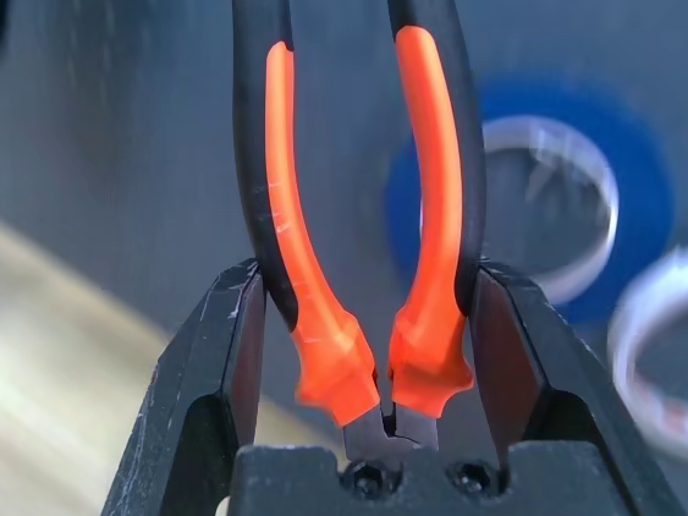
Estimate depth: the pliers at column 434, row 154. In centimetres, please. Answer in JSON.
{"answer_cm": 11.7}
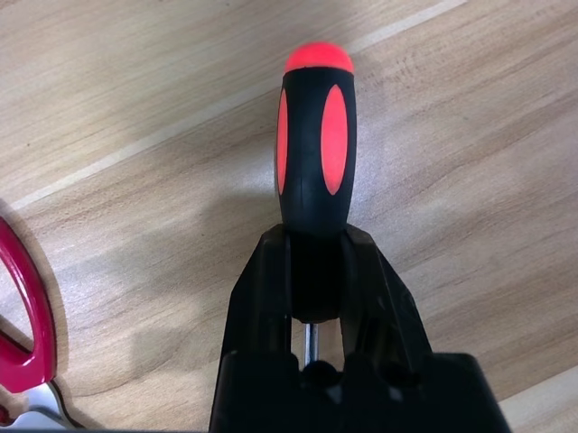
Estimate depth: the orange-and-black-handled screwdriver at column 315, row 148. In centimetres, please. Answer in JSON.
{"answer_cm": 10.2}
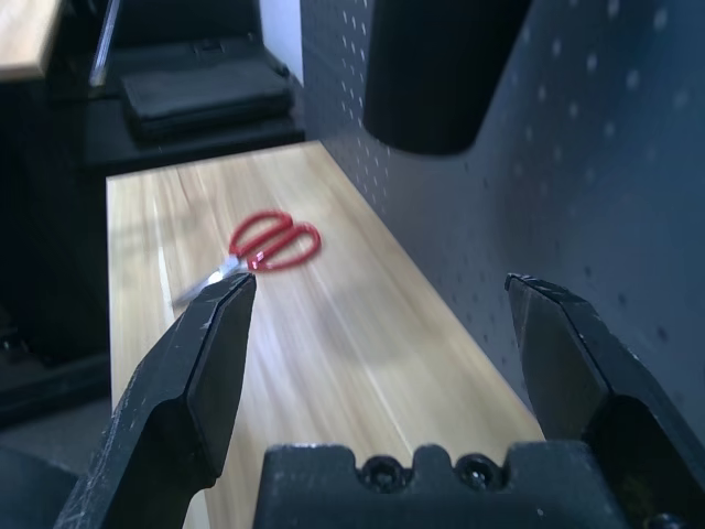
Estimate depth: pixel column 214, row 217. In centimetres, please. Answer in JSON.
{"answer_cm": 49.6}
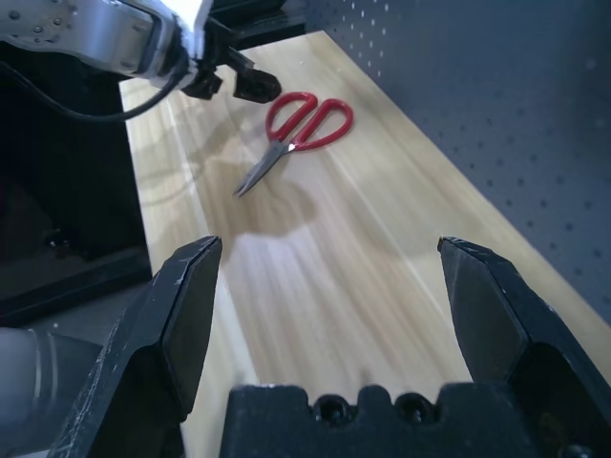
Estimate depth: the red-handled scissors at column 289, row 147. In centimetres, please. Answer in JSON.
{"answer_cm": 38.5}
